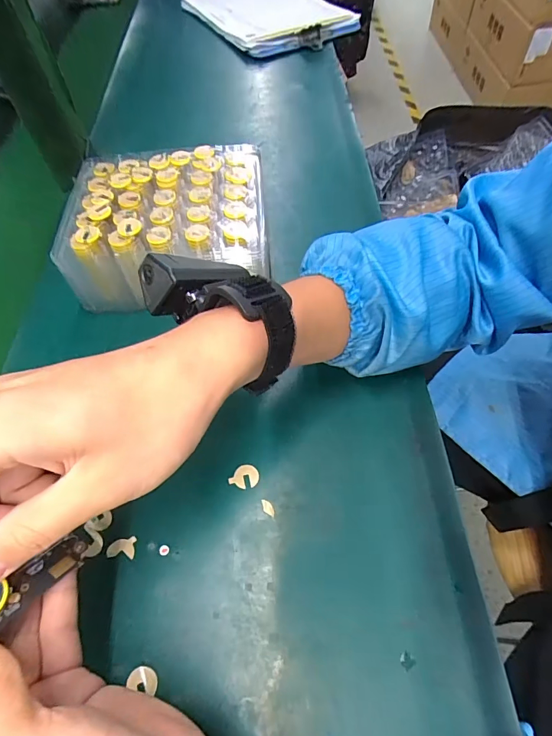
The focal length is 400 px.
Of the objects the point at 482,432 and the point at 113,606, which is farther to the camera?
the point at 482,432

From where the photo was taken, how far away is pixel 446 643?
23.1 centimetres

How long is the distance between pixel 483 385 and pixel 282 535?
330 millimetres

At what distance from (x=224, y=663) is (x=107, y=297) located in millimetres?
293

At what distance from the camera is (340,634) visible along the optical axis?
236 millimetres

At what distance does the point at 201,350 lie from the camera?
0.617 ft

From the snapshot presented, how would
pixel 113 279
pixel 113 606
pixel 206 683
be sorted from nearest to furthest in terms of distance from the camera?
pixel 206 683 < pixel 113 606 < pixel 113 279

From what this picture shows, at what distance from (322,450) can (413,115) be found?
7.833ft

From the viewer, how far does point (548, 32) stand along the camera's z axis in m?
1.551

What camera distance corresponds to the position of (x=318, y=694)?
0.221 m

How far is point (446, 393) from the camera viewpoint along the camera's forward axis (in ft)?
1.585

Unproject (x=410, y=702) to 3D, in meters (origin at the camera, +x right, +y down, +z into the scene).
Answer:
(0.075, 0.186, 0.218)

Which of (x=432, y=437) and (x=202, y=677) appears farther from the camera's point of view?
(x=432, y=437)

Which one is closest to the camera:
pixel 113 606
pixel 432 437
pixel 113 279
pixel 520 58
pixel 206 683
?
pixel 206 683

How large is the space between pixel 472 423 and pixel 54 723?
45.8 centimetres

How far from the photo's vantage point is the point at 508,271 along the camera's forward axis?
27.0 cm

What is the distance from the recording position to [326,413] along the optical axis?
1.017ft

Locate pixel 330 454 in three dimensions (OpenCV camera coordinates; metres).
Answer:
(0.040, 0.064, 0.292)

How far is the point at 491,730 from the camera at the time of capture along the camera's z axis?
212 millimetres

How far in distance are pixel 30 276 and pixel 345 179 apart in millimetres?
458

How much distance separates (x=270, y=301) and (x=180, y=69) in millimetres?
597

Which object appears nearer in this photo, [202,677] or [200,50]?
[202,677]

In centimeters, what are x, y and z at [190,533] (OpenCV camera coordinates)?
(-5.8, 11.3, 26.8)
